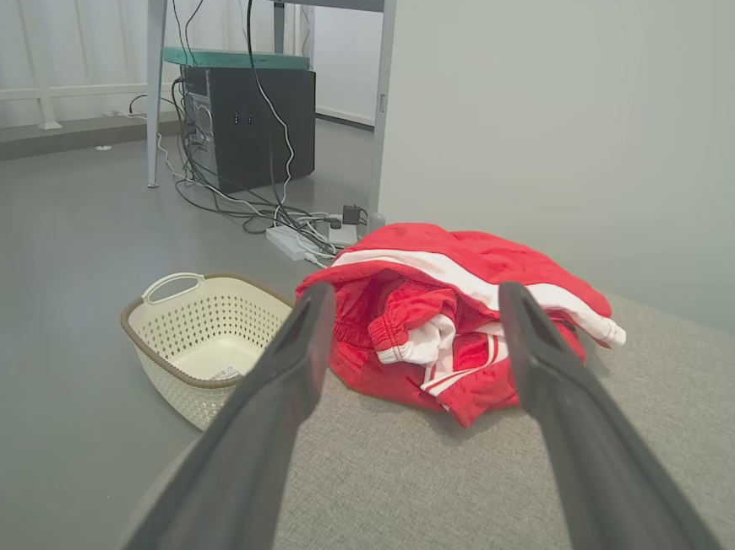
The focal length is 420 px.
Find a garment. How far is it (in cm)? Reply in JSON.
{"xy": [449, 317], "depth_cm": 30.4}
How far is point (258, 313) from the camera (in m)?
0.877
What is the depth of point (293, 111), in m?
1.728
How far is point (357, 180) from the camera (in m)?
1.988
